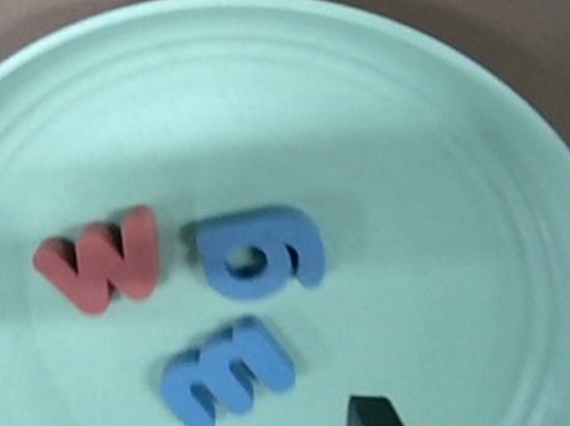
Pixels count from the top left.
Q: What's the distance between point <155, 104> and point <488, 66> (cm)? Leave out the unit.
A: 8.6
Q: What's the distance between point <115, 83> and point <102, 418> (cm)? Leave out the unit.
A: 10.7
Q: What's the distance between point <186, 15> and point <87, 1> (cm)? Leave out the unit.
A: 3.4
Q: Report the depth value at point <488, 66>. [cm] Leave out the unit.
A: 21.7
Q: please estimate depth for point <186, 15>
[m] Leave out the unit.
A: 0.188
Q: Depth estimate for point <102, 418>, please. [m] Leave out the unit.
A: 0.250
